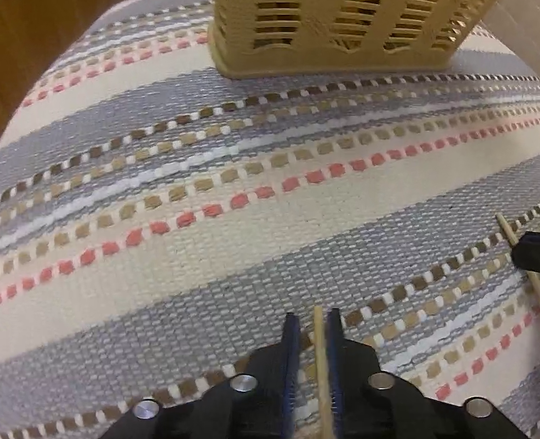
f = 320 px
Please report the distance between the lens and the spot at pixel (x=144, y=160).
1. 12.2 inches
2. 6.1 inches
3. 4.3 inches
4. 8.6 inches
2. 6.1 inches
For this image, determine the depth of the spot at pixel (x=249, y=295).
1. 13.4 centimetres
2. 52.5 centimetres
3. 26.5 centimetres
1. 13.4 centimetres
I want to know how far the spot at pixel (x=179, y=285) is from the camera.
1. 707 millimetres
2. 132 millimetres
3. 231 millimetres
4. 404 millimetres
2. 132 millimetres
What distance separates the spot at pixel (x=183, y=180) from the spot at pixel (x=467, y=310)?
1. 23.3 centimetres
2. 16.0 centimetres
2. 16.0 centimetres
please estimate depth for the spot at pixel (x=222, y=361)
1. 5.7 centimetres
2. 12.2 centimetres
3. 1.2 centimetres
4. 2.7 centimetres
2. 12.2 centimetres
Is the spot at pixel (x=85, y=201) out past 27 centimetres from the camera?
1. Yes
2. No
2. No
